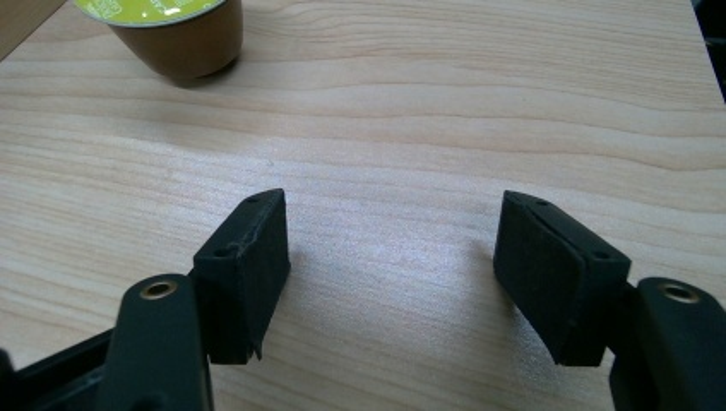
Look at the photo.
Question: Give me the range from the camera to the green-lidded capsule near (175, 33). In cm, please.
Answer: Around 11.0 centimetres.

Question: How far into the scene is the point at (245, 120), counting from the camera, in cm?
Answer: 13.3 centimetres from the camera.

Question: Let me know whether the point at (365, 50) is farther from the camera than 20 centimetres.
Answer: No.

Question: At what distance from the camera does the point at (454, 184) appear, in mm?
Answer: It's 121 millimetres away.

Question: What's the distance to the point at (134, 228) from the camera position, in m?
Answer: Approximately 0.112 metres.

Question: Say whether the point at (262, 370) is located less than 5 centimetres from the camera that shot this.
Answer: No.

